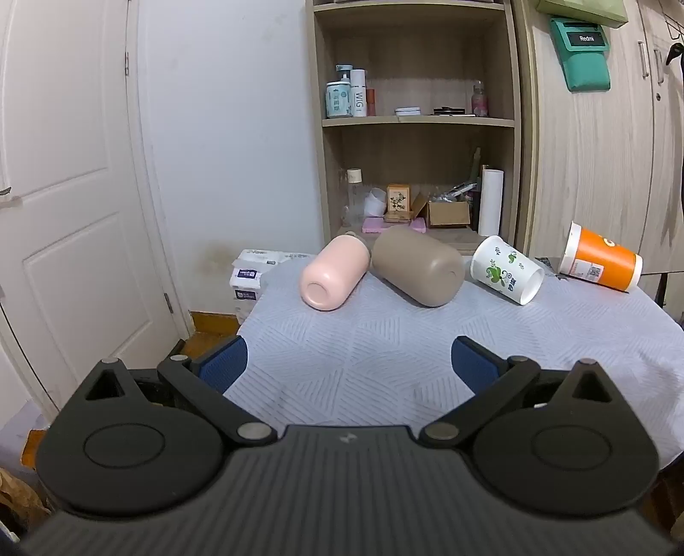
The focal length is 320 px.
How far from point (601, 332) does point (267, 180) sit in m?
1.134

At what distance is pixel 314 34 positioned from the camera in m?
0.604

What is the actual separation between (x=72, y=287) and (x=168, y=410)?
116.5 centimetres

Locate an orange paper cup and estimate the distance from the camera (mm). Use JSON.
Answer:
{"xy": [601, 261], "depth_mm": 345}

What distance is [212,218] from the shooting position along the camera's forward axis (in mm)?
1255

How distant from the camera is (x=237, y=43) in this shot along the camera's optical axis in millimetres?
930

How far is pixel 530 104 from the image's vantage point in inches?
21.60

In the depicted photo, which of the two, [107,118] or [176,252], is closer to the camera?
[107,118]

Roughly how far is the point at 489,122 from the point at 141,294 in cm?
140.8

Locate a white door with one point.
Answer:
(64, 193)

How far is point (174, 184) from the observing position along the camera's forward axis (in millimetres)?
1210

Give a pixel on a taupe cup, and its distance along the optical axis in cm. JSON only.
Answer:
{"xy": [419, 265], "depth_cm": 34.6}

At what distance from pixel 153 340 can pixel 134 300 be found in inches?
8.63

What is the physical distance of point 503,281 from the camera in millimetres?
350

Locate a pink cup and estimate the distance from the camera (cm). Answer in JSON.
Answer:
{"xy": [334, 272], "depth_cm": 35.5}

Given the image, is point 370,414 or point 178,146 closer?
point 370,414

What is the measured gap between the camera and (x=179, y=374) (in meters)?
0.081

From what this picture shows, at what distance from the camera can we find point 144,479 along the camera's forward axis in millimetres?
40

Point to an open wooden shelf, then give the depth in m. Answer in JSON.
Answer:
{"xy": [417, 120], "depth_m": 0.659}

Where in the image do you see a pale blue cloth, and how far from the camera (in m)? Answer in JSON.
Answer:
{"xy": [385, 351], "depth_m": 0.300}

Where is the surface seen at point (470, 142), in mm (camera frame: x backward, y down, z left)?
(-891, -394, -393)

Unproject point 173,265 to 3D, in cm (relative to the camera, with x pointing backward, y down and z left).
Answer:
(-136.7, -0.8, 82.3)

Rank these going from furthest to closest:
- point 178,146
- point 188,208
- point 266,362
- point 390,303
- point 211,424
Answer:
point 188,208 → point 178,146 → point 390,303 → point 266,362 → point 211,424
